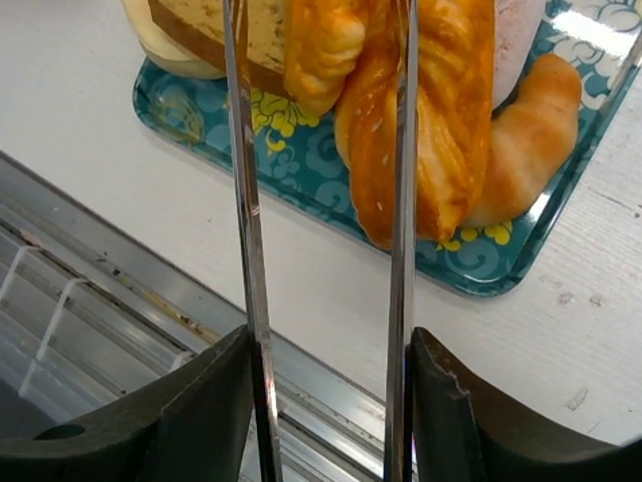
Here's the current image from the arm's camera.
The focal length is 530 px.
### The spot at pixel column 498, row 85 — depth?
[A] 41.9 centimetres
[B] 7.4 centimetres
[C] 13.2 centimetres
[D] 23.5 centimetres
[D] 23.5 centimetres

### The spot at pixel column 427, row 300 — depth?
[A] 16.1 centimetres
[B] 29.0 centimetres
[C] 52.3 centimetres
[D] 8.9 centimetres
[B] 29.0 centimetres

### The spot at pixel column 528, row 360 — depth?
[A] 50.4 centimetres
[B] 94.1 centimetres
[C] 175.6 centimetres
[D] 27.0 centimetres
[D] 27.0 centimetres

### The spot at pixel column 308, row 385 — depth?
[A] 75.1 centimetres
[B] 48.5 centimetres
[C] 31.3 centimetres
[C] 31.3 centimetres

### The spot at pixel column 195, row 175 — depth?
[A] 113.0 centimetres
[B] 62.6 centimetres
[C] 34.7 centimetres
[C] 34.7 centimetres

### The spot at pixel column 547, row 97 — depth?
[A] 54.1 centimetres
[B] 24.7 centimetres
[B] 24.7 centimetres

